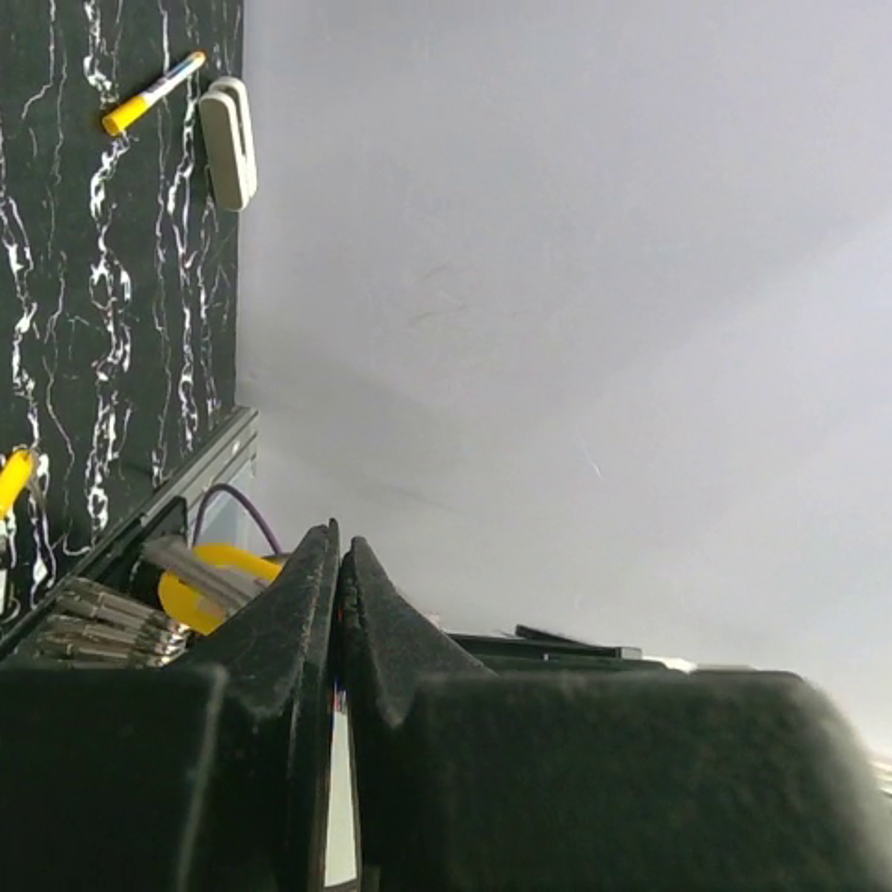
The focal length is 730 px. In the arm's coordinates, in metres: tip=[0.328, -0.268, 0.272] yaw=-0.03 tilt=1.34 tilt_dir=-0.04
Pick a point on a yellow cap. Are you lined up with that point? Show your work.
Yellow cap: at (131, 110)
Spot straight below the gripper: left of the picture
Offset right in the picture ≈ 0.350 m
Offset up in the picture ≈ -0.098 m
Picture right, in the arm's axes = (cos(yaw), sin(yaw)) = (cos(-0.03), sin(-0.03)) = (1.000, -0.030)
Picture up, in the arm's axes = (-sin(yaw), cos(yaw)) = (0.030, 1.000)
Move = offset right * picture right + offset up * picture up = 0.350 * (1.000, -0.030) + (-0.098) * (0.030, 1.000) = (0.347, -0.108) m
Target = tip + move = (0.328, -0.268) + (0.347, -0.108) = (0.675, -0.376) m
Length of the move = sqrt(0.347^2 + (-0.108)^2) = 0.363 m
Lined up (within 0.02 m)? 0.363 >= 0.02, so no
